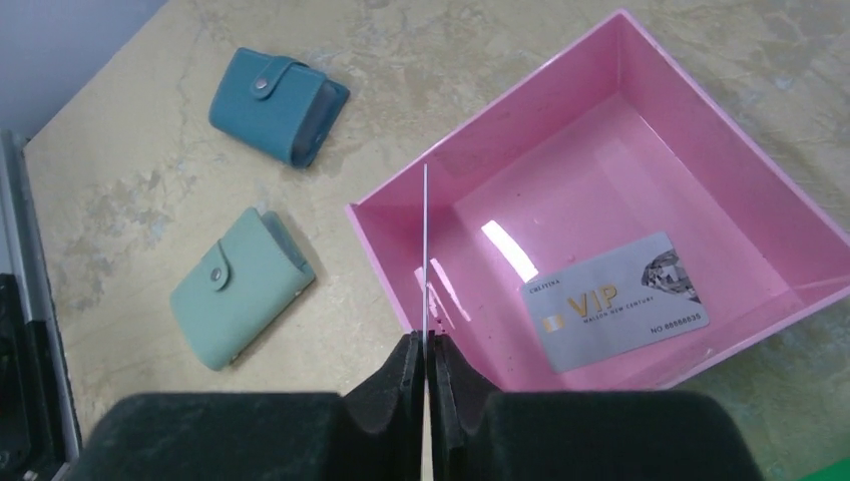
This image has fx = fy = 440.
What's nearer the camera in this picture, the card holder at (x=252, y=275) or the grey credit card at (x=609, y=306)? It's the grey credit card.
